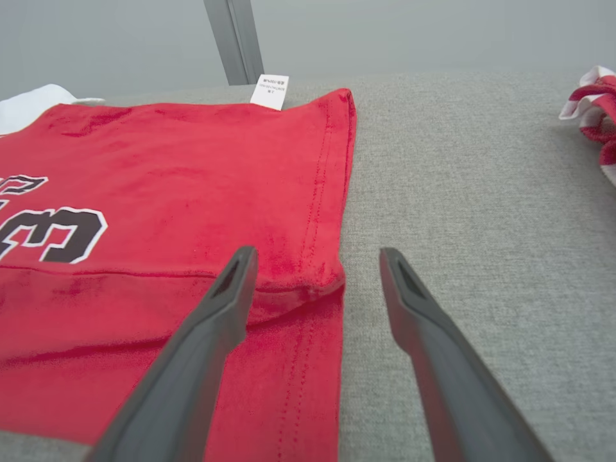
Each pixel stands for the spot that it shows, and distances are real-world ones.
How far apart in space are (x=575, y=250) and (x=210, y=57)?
625mm

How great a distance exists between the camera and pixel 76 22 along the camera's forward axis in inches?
21.23

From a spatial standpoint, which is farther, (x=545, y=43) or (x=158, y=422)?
(x=545, y=43)

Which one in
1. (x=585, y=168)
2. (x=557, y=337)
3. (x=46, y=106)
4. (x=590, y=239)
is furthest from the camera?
(x=46, y=106)

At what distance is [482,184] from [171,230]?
0.594 ft

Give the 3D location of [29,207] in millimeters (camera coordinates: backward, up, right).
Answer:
(-207, 16, -187)

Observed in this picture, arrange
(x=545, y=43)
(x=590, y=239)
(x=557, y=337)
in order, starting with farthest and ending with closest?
(x=545, y=43)
(x=590, y=239)
(x=557, y=337)

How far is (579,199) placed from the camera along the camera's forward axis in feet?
0.567

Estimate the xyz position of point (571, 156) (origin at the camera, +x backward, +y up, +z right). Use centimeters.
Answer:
(-19.7, 4.7, 16.7)

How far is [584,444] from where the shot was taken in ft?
0.345

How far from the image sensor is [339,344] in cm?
13.1

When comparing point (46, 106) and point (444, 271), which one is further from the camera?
point (46, 106)

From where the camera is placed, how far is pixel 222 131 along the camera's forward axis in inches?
9.52

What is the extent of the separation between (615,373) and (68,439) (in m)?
0.213

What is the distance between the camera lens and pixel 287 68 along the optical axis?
1.944ft

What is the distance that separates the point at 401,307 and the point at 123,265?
0.117 meters

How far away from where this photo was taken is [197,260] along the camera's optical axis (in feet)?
0.525

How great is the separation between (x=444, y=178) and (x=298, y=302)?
12.1 centimetres

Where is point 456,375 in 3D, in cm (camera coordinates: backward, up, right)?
(-6.6, -3.0, 3.1)

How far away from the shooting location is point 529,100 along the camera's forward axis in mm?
249

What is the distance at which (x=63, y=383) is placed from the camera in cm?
12.9

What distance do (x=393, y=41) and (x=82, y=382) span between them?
24.72 inches

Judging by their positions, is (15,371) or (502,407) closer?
(502,407)
